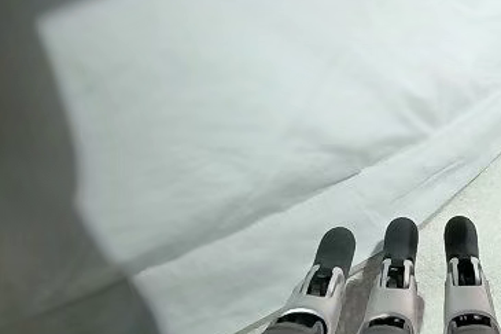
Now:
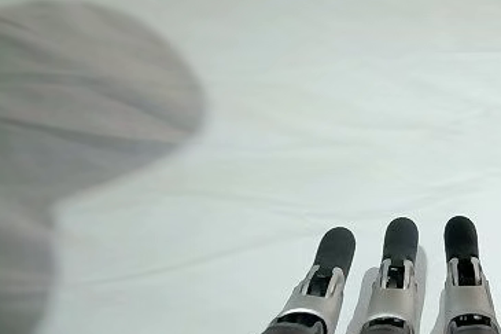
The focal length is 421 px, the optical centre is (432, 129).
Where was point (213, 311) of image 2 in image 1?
[192, 48]
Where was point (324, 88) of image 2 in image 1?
out of view
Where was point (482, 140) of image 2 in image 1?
out of view
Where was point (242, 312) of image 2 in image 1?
[212, 48]
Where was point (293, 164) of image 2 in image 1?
out of view
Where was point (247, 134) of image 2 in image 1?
out of view
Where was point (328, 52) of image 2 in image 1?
out of view
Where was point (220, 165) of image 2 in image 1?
out of view
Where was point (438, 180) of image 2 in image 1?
out of view
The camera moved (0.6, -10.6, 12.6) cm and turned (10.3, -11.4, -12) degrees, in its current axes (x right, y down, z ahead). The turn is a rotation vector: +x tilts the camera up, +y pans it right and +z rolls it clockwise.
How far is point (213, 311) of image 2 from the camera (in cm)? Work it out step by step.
In image 1: (192, 48)
Lens distortion: small
Without the rotation = (192, 48) rotated by (-10.3, 11.4, 12) degrees = (309, 93)
Parallax in y = 93 - 311 = -218 px
Pixels from centre = 93 - 129 = -36 px
Depth = (focal length × move down - pixels from centre × move ahead) / parallax = (421 × (-10.6) - (-36) × 12.6) / (-218) = (-4462.6 - (-453.6)) / (-218) = -4009 / (-218) = 18.4 cm
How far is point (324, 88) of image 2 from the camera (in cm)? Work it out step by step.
In image 1: out of view, so can't triangulate
Depth by eye ≈ 31.8 cm
